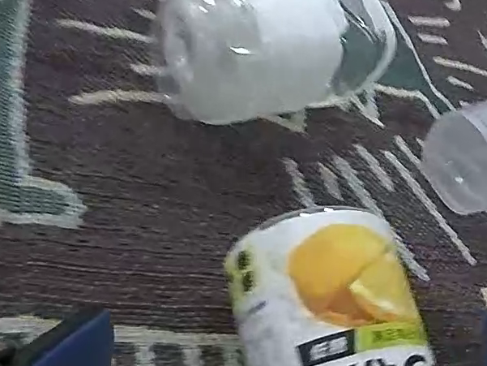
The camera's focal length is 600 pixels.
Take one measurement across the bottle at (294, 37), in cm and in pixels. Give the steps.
Physical size ≈ 11.0 cm
Endpoints: (159, 61), (391, 20)
Size in the image = sqrt((391 - 159)^2 + (61 - 20)^2) = 236 px
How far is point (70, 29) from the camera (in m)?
0.270
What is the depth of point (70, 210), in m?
0.214
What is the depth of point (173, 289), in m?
0.214
